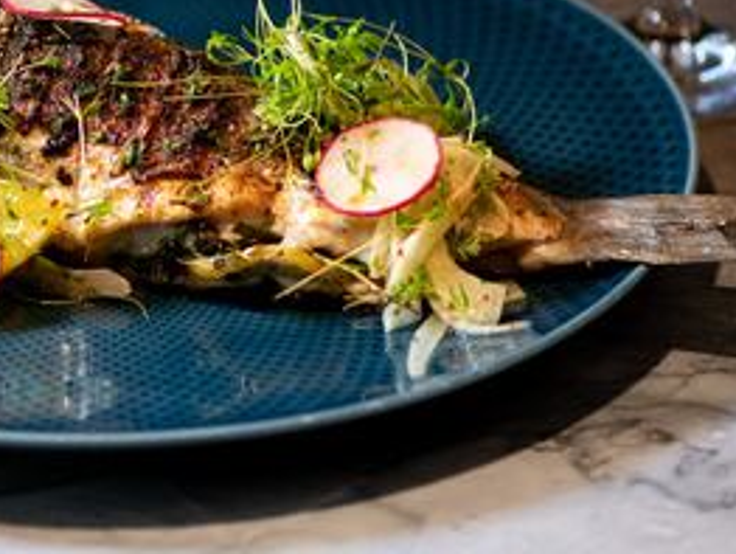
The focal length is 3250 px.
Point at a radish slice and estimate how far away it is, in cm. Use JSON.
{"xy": [377, 167], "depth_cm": 76.0}
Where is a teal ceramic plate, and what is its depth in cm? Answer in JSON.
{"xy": [178, 341], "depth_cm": 74.3}
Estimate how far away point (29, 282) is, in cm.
76.5
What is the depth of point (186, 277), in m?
0.764
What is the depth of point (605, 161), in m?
0.822
